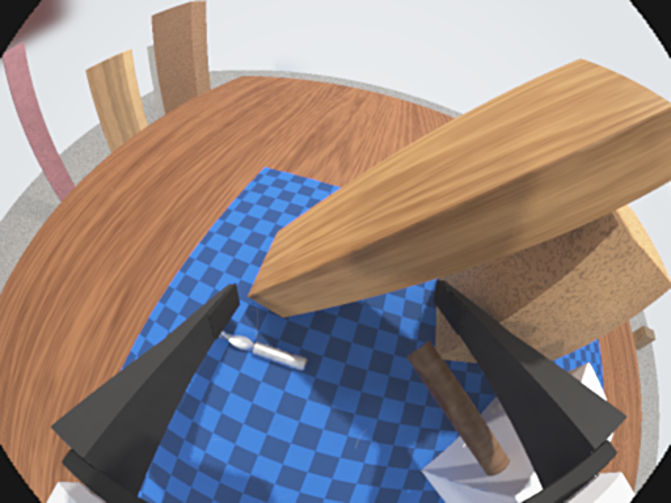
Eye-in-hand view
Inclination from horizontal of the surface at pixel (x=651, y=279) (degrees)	90
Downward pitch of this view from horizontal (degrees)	53
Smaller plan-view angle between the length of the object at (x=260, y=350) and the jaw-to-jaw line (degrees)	15
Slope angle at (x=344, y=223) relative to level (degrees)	52
